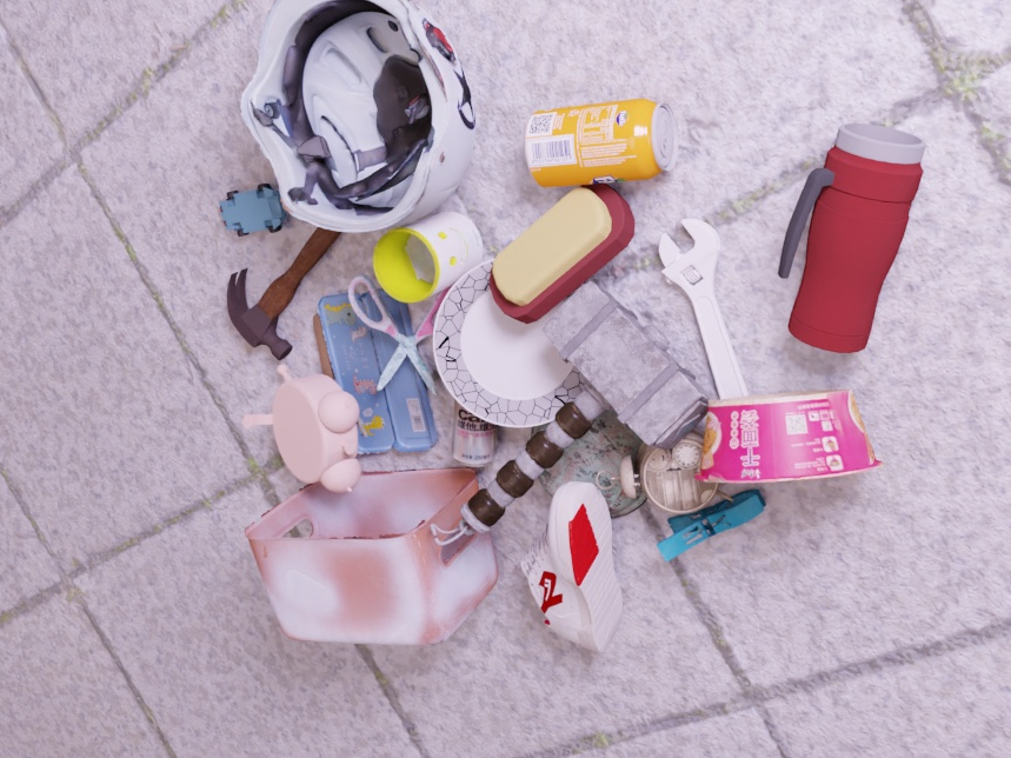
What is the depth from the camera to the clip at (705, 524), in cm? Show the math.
Edges: (657, 546), (761, 494)
True size across the view ~ 12.6 cm
Size in the image = sqrt((761 - 657)**2 + (546 - 494)**2) = 116 px
Focal length ~ 1080 px
Depth = focal length * true size / size in the image = 1080 * 12.6 / 116 = 117.3 cm
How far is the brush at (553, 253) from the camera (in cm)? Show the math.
Edges: (497, 306), (622, 197)
True size across the view ~ 17.2 cm
Size in the image = sqrt((622 - 497)**2 + (306 - 197)**2) = 166 px
Depth = focal length * true size / size in the image = 1080 * 17.2 / 166 = 111.9 cm
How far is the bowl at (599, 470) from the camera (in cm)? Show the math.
Edges: (550, 494), (622, 423)
True size across the view ~ 11.4 cm
Size in the image = sqrt((622 - 550)**2 + (494 - 423)**2) = 101 px
Depth = focal length * true size / size in the image = 1080 * 11.4 / 101 = 121.9 cm
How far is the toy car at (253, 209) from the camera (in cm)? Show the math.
Edges: (222, 219), (282, 204)
True size across the view ~ 7.6 cm
Size in the image = sqrt((282 - 222)**2 + (219 - 204)**2) = 62 px
Depth = focal length * true size / size in the image = 1080 * 7.6 / 62 = 132.4 cm
